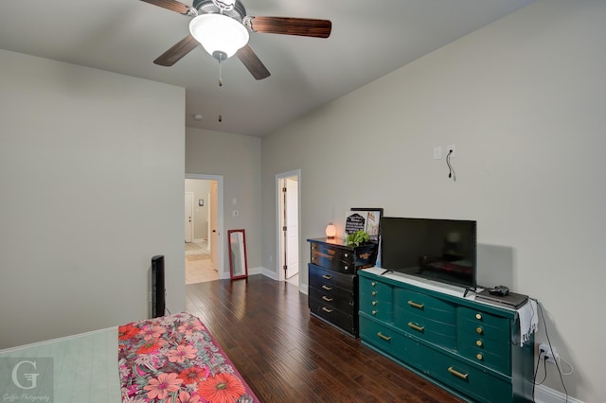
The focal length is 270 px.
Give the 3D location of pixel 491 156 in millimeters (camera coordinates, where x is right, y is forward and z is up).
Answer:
(1618, 2314, 385)

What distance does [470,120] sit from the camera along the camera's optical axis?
2.47 m

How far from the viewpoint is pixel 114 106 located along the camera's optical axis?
312cm

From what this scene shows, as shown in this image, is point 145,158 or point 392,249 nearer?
point 392,249

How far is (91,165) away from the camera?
3000 mm

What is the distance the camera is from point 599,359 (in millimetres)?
1796

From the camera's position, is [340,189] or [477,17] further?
[340,189]

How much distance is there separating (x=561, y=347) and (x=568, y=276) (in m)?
0.52

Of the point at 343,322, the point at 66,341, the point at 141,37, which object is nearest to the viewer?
the point at 66,341

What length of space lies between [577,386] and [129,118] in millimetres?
4754

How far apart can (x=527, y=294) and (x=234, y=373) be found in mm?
2216

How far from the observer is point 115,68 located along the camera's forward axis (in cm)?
304

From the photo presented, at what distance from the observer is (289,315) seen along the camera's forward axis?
3.71 m

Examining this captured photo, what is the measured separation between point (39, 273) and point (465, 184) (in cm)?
428

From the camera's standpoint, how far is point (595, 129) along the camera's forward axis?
5.98 feet

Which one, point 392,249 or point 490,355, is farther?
point 392,249

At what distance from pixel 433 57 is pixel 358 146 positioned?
50.4 inches

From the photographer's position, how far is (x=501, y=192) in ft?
7.38

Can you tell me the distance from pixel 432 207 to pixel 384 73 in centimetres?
167

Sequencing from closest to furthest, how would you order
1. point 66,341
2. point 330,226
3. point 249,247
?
1. point 66,341
2. point 330,226
3. point 249,247

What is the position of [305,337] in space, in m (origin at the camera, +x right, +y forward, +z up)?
(0.03, 3.09, -1.55)

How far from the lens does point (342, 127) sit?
388 centimetres

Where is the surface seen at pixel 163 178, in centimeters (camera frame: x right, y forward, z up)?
(-175, 338, 29)
